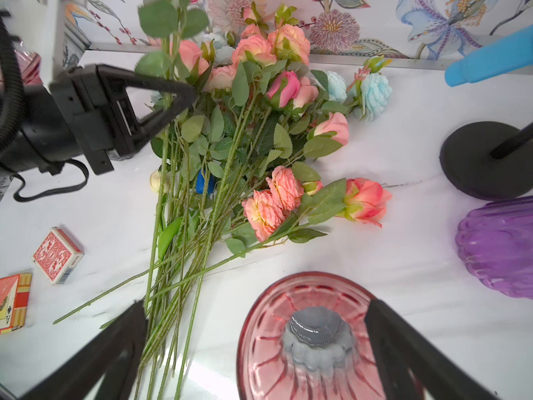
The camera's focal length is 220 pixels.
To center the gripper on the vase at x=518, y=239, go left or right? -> Should be right.
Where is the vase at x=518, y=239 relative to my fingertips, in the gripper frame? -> Move the gripper 267 mm right, 54 mm down and 122 mm forward.
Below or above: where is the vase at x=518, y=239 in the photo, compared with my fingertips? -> The vase at x=518, y=239 appears above the fingertips in the photo.
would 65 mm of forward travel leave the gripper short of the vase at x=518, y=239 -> yes
